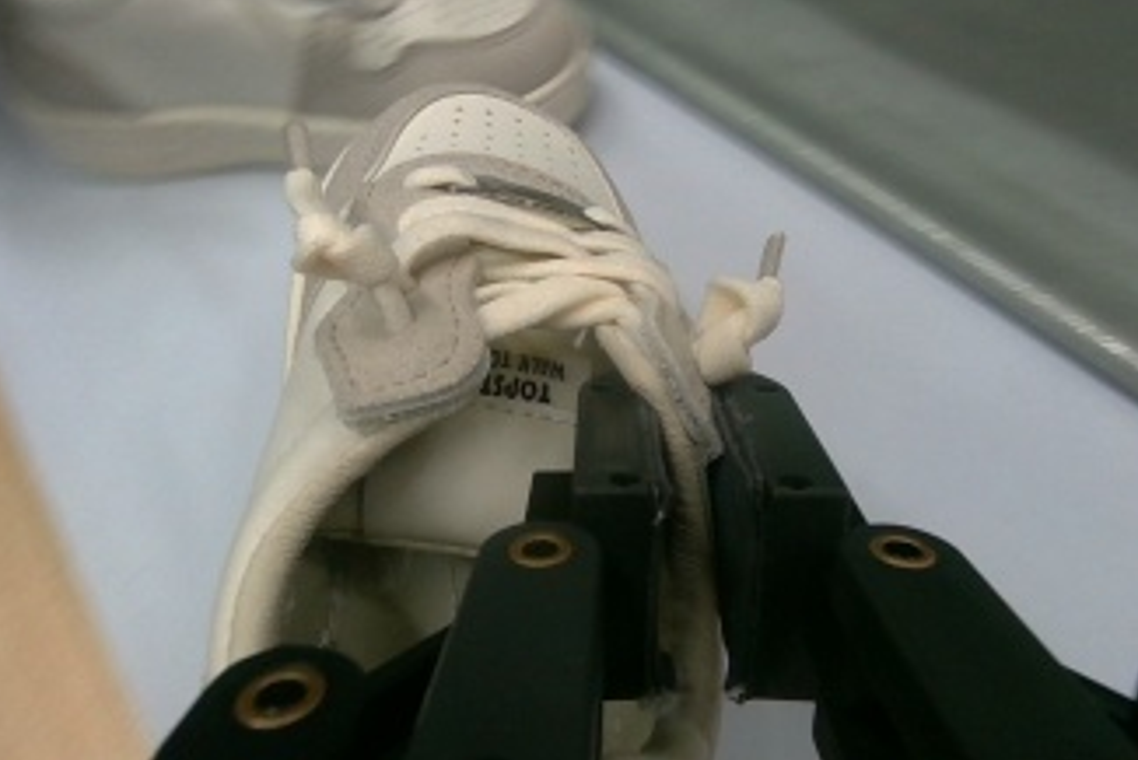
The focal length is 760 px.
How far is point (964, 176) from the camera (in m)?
0.217
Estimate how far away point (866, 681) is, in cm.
6.6
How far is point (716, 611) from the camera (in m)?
0.091
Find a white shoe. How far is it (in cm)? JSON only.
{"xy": [166, 71], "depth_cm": 19.3}
